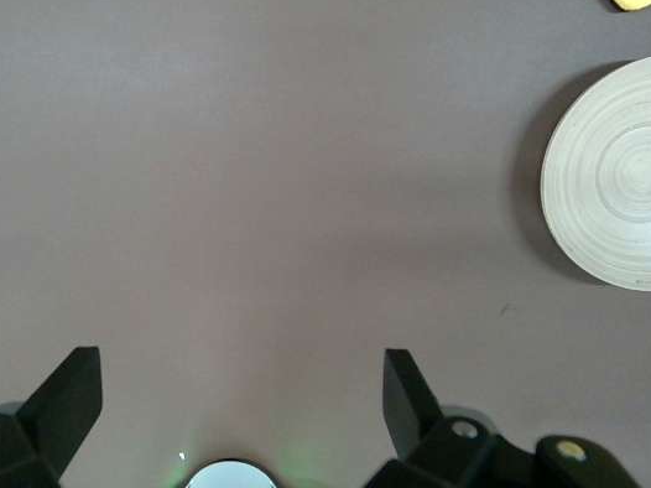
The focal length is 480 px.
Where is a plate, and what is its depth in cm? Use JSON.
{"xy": [603, 177], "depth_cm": 61.2}
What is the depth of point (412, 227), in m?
0.653
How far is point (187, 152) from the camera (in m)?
0.640
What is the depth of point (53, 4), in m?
0.610
